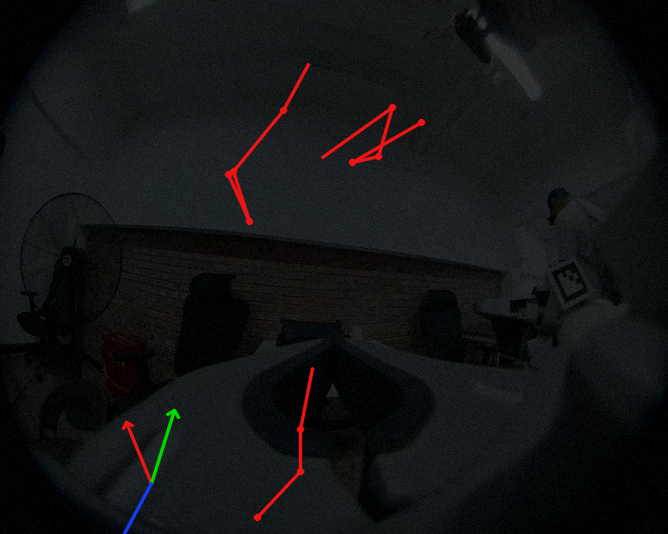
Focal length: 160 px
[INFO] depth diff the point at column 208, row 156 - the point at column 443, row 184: -24 inches
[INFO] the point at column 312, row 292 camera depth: 42 inches
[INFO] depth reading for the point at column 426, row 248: 48 inches
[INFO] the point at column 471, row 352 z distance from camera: 45 inches
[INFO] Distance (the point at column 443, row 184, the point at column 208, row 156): 93 inches
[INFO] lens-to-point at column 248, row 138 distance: 40 inches
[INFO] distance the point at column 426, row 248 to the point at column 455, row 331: 31 inches
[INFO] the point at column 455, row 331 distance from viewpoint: 44 inches
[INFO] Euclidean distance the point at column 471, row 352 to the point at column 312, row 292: 64 inches
